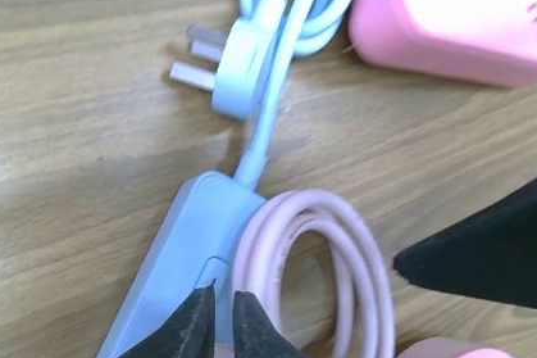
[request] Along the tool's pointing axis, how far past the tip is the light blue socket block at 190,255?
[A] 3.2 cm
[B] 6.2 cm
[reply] A
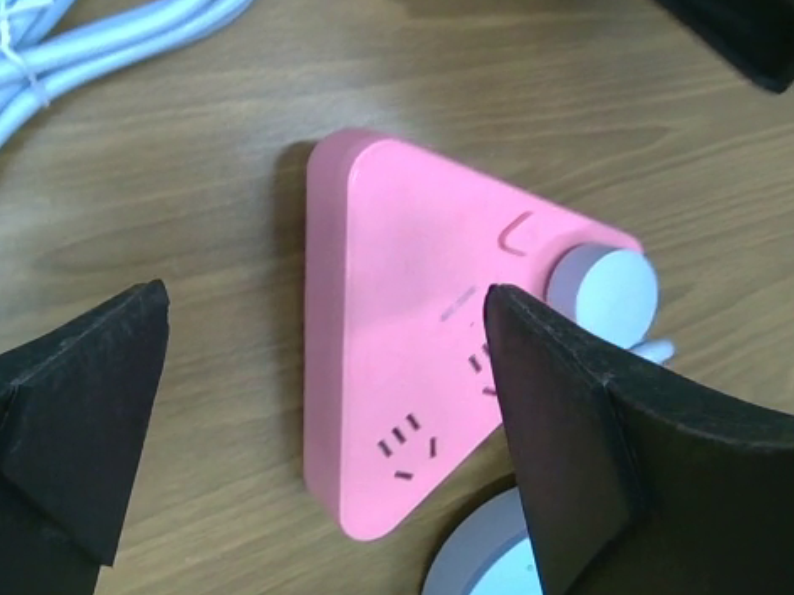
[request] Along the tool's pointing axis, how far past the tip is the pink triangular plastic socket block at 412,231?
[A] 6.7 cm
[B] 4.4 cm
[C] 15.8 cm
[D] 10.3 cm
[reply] B
